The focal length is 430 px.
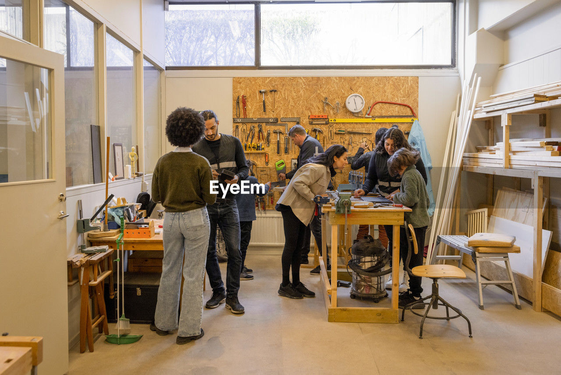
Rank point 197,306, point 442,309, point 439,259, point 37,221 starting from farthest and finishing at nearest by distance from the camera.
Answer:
point 439,259 > point 442,309 > point 197,306 > point 37,221

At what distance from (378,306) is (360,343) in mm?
748

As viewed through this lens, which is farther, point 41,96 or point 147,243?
point 147,243

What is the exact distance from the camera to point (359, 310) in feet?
11.2

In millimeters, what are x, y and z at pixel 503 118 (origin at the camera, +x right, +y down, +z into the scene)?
(2163, -666, 4211)

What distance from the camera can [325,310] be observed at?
3.63m

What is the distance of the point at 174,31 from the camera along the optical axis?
5738 millimetres

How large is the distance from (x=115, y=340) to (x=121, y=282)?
1.70 feet

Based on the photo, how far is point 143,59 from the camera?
4.77 meters

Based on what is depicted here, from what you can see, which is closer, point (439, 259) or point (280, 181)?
point (439, 259)

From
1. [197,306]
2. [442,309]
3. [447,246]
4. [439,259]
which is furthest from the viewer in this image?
[447,246]

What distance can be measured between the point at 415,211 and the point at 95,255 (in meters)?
2.46

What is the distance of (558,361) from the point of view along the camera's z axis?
2.75m

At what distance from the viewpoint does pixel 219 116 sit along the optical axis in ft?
18.8

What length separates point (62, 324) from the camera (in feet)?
8.20

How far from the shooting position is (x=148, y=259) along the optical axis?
11.6ft

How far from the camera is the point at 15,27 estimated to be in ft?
8.23

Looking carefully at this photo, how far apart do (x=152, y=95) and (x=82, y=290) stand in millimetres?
3113

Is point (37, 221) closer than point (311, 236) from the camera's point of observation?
Yes

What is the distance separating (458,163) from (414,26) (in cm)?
198

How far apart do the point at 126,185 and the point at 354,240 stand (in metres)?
2.15

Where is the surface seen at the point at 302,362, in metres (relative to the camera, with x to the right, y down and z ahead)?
(0.14, 1.10, 2.73)

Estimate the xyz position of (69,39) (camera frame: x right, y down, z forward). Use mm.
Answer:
(-1519, -1064, 3129)
